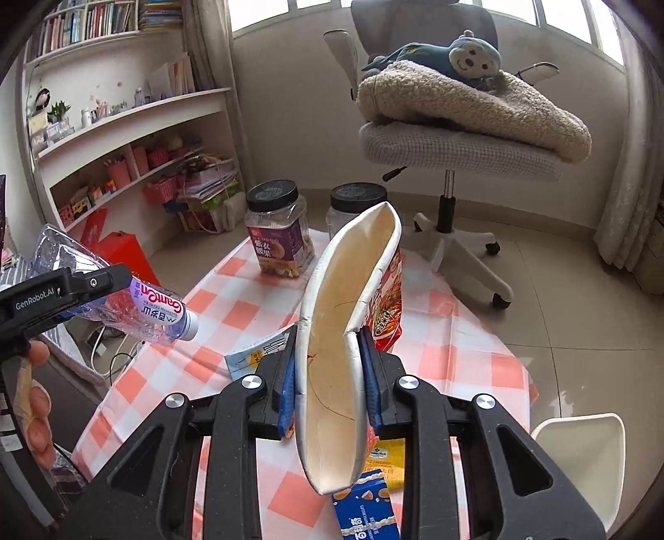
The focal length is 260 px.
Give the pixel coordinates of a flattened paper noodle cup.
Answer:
(345, 332)

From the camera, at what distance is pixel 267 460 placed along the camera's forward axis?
23.4cm

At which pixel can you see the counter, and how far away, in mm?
(448, 332), 346 mm

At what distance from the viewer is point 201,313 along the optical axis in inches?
17.30

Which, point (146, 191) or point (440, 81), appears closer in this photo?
point (440, 81)

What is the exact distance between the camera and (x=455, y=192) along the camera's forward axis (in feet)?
3.65

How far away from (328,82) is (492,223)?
1.05 m

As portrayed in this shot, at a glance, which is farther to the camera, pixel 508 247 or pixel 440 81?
pixel 508 247

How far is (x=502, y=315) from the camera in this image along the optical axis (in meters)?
0.66

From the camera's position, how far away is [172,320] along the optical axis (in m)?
0.17

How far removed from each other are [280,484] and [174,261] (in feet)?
3.98

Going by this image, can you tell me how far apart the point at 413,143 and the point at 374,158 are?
0.08 meters

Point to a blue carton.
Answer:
[253,353]

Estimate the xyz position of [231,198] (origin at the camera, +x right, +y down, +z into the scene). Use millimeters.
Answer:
(-526, -382, 1231)

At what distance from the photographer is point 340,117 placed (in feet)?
3.46

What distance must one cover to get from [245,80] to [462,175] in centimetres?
121.7

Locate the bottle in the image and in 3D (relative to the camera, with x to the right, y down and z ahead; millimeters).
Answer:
[125,303], at (-149, 23, 139)

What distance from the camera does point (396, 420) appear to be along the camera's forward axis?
2.56 inches

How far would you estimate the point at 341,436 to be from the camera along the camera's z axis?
0.10m

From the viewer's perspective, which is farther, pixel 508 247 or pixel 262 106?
pixel 262 106

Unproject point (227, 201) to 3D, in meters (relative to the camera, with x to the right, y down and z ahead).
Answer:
(-0.537, -0.360, 1.203)
